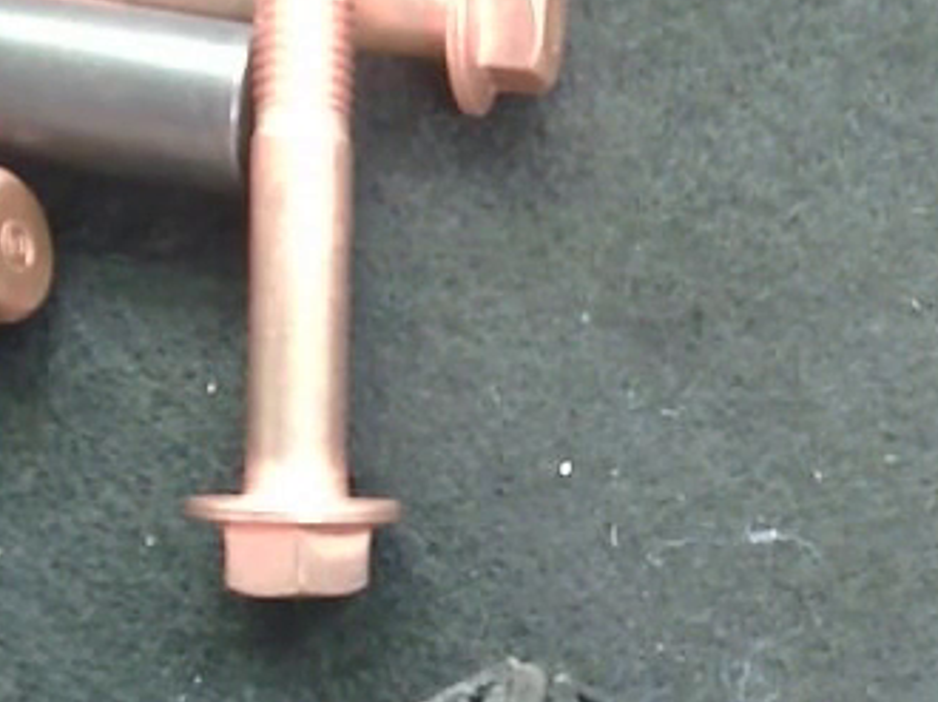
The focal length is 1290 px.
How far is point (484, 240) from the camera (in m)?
0.169
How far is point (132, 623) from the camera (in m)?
0.164
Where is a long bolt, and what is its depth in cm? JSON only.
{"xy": [294, 524], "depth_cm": 14.7}
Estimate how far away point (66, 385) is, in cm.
16.6
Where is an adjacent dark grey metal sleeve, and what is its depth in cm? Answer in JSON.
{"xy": [98, 83], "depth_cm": 14.9}
